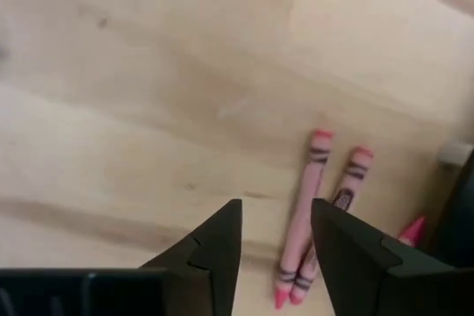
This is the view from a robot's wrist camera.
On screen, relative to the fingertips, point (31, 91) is higher.
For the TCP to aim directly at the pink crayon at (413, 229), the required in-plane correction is 0.07 m right and 0.03 m down.
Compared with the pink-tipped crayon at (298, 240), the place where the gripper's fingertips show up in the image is higher.
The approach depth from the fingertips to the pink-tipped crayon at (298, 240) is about 0.02 m.
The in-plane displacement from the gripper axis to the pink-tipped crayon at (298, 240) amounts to 0.01 m right and 0.03 m down.
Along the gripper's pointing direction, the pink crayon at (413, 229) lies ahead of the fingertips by 0.03 m.
